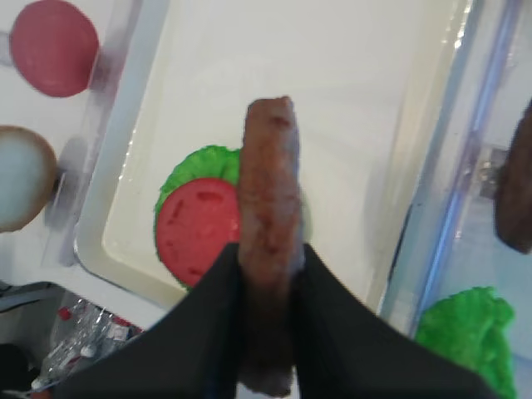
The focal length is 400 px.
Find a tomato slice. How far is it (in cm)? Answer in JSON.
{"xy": [198, 220], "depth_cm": 30.8}
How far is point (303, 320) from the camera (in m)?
0.090
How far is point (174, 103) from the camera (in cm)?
35.3
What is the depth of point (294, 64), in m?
0.319
